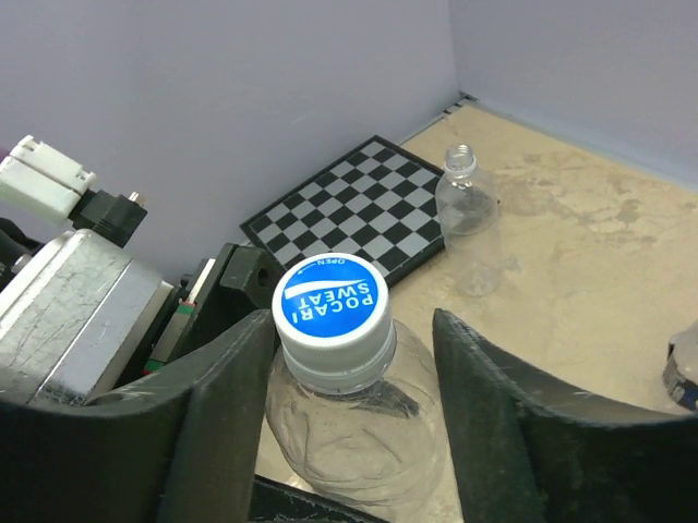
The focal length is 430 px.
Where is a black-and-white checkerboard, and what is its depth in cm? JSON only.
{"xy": [366, 206], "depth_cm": 69.6}
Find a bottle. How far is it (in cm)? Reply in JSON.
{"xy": [466, 191], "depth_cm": 43.5}
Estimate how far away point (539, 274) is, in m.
0.547
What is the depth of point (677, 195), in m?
0.565
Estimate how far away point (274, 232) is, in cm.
72.4
